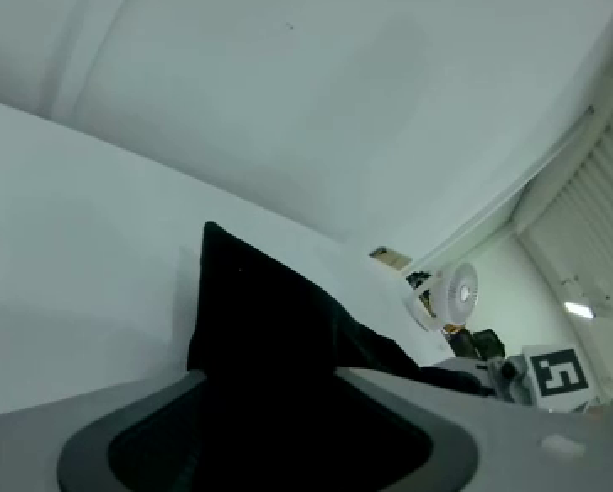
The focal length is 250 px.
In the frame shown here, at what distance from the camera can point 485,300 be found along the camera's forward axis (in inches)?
173.05

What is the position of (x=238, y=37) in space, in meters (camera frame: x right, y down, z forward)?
(-0.071, -0.239, 0.236)

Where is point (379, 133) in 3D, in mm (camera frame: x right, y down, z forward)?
(152, -227, 492)

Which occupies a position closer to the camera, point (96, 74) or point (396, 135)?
point (96, 74)

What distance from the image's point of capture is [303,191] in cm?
52.4

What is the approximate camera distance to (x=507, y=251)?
4555 millimetres

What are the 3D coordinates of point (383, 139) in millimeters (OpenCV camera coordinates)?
(164, -224, 509)

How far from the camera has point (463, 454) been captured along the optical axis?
4.9cm

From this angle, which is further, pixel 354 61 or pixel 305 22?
pixel 354 61

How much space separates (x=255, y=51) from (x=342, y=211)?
468mm

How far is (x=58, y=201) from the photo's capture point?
5.26 inches

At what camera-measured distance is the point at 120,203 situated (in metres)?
0.180

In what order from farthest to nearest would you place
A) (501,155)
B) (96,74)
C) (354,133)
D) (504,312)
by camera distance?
(504,312), (501,155), (354,133), (96,74)

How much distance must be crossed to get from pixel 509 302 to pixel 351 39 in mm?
5632

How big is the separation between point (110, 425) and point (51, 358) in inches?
3.08

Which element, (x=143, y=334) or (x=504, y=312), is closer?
(x=143, y=334)

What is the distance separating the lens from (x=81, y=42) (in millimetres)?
151

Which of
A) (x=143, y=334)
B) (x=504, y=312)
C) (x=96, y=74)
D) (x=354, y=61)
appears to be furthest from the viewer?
(x=504, y=312)

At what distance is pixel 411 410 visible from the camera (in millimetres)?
71

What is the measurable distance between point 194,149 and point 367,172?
1.317 ft

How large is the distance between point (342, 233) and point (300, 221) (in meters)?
0.217

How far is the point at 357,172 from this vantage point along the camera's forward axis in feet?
1.850

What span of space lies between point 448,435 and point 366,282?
45.0 centimetres
